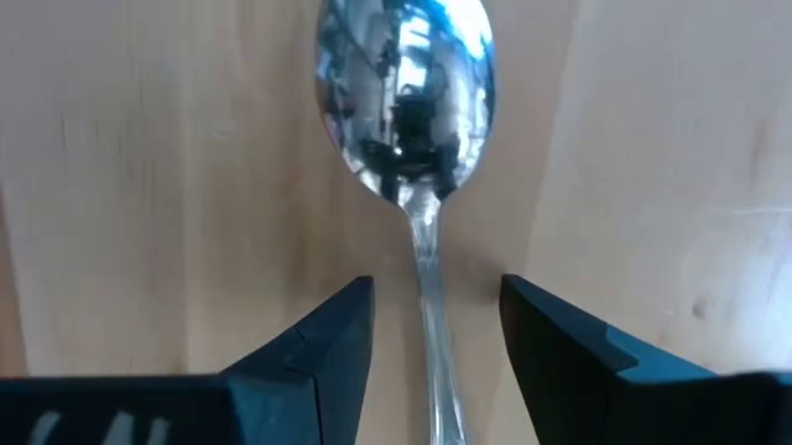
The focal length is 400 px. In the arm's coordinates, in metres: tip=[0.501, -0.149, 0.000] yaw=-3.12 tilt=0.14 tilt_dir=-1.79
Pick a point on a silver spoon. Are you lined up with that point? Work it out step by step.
Silver spoon: pixel (405, 74)
Spot straight below the gripper: (440, 291)
Error right in the picture ≈ -0.011 m
Error up in the picture ≈ 0.054 m
Picture right, in the arm's axes = (cos(yaw), sin(yaw)) = (cos(-3.12), sin(-3.12)) = (-1.000, -0.022)
Picture up, in the arm's axes = (-sin(yaw), cos(yaw)) = (0.022, -1.000)
Move = error right * picture right + error up * picture up = -0.011 * (-1.000, -0.022) + 0.054 * (0.022, -1.000) = (0.012, -0.054) m
Target = tip + move = (0.501, -0.149) + (0.012, -0.054) = (0.513, -0.203) m
Length of the move = sqrt(0.012^2 + (-0.054)^2) = 0.055 m
Lined up (within 0.02 m)? 0.055 >= 0.02, so no
